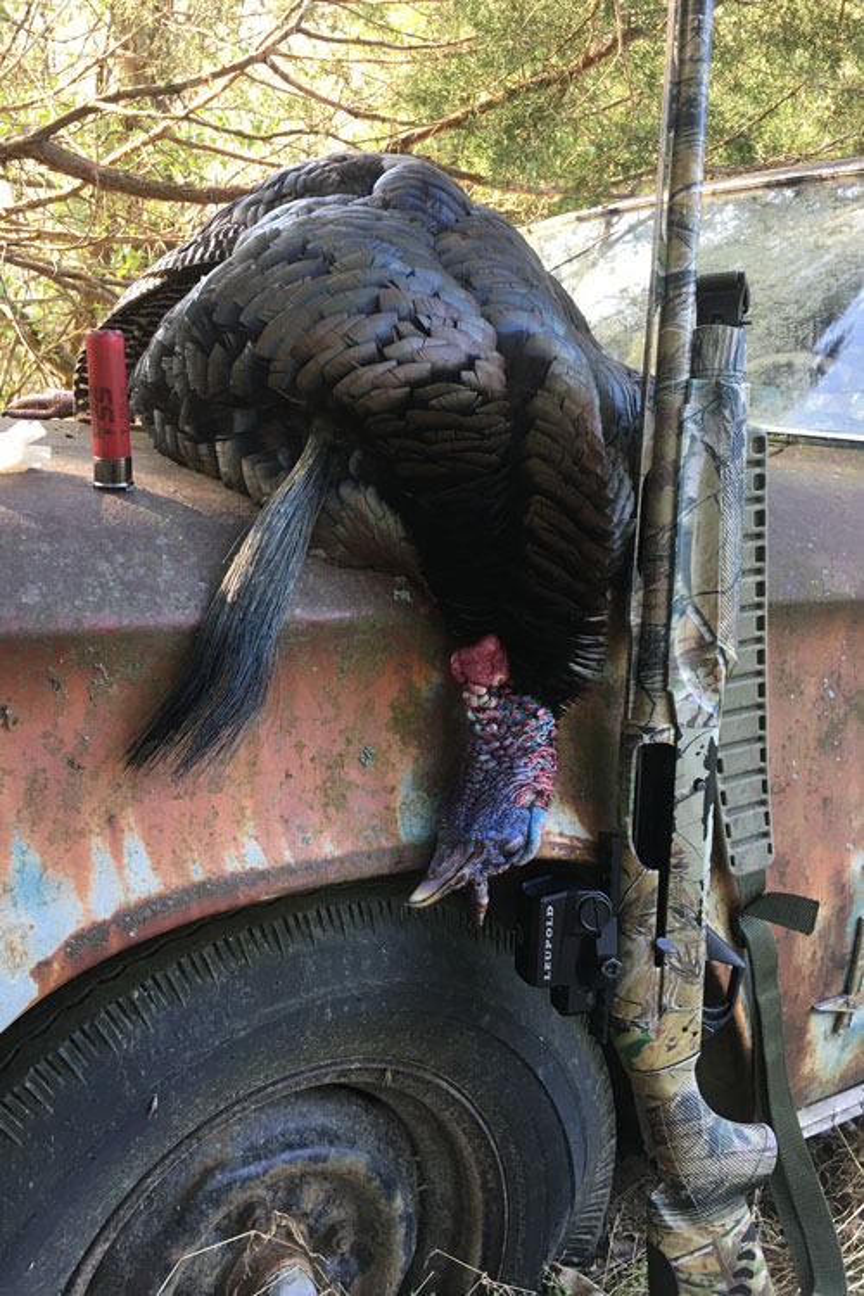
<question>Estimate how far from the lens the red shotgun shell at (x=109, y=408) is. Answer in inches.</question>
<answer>About 30.9 inches</answer>
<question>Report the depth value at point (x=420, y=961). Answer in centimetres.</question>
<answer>About 82.6 centimetres</answer>
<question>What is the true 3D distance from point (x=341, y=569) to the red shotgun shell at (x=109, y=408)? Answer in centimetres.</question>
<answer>About 12.7 centimetres</answer>
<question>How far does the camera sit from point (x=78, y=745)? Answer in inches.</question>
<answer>About 28.4 inches</answer>
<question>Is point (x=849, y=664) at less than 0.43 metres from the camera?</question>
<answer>No</answer>
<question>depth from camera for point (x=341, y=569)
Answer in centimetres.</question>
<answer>About 79.2 centimetres</answer>
